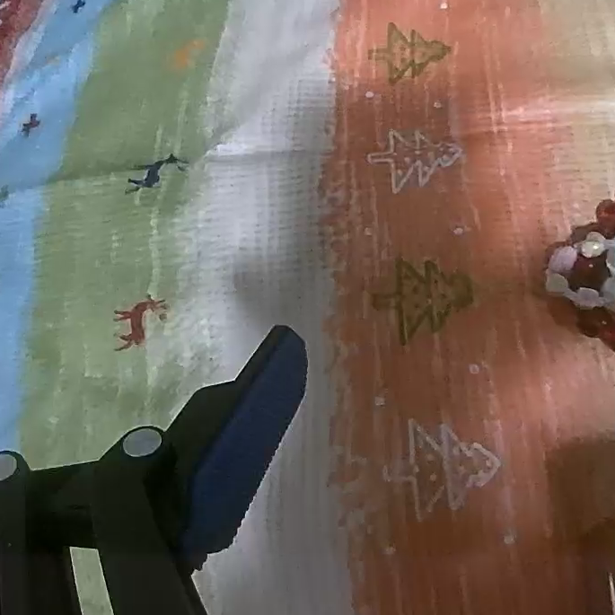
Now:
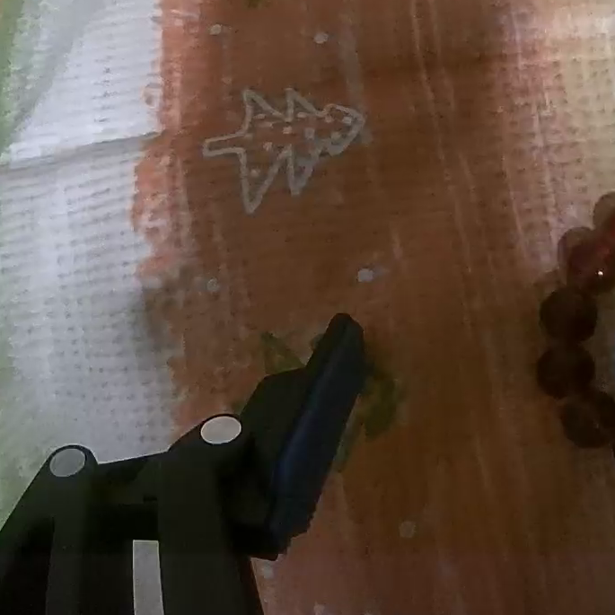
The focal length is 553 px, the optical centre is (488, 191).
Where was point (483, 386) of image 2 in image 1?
[522, 291]
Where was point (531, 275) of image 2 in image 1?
[552, 237]
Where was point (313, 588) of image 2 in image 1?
[408, 413]
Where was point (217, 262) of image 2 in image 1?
[371, 219]
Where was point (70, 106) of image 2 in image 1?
[266, 128]
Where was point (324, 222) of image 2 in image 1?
[437, 201]
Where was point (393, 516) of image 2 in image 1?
[465, 364]
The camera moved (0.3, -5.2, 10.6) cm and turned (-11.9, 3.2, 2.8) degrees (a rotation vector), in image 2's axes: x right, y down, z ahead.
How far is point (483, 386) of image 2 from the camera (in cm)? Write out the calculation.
Same point in image 1: (522, 291)
Lens distortion: too large to triangulate
Estimated depth ≈ 12.2 cm
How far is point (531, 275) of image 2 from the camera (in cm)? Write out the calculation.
Same point in image 1: (552, 237)
Lens distortion: small
Without the rotation = (552, 237) rotated by (11.9, -3.2, -2.8) degrees = (520, 119)
Shift in y = 119 - 275 = -156 px
Pixels from centre = 119 - 191 = -72 px
Depth = (focal length × move down - pixels from centre × move ahead) / shift = (553 × (-5.2) - (-72) × 10.6) / (-156) = (-2875.6 - (-763.2)) / (-156) = -2112.4 / (-156) = 13.5 cm
